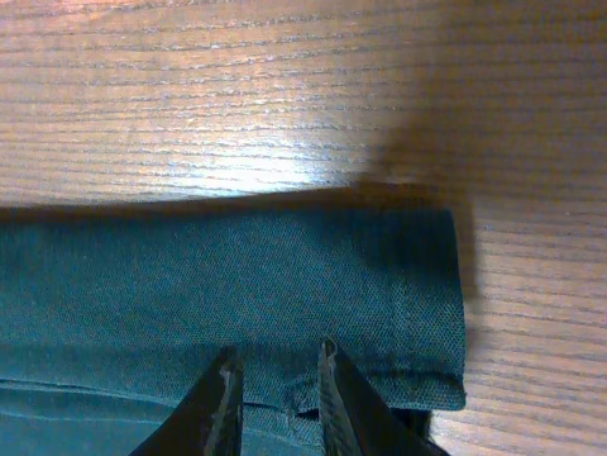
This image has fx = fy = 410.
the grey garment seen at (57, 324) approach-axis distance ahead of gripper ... 5.7 cm
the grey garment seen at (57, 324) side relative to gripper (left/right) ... left
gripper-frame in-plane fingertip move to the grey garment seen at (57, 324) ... 8.7 cm left, then 3.1 cm down
